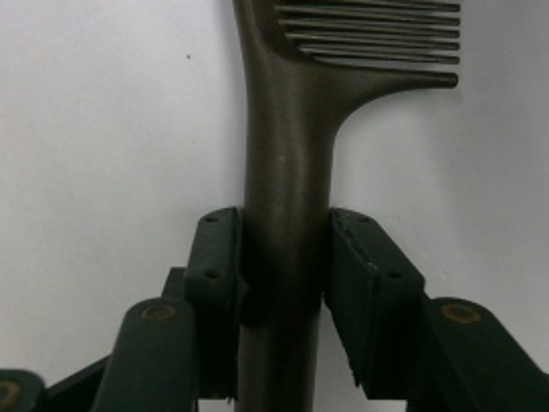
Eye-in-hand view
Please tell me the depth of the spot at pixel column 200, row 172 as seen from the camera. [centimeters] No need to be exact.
10 cm
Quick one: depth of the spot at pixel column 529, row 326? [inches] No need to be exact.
5 in
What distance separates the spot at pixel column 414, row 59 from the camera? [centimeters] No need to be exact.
8 cm
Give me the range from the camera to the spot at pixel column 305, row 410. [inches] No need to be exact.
3 in
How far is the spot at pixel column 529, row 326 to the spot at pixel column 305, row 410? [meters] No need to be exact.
0.07 m
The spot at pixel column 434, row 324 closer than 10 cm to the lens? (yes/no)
yes
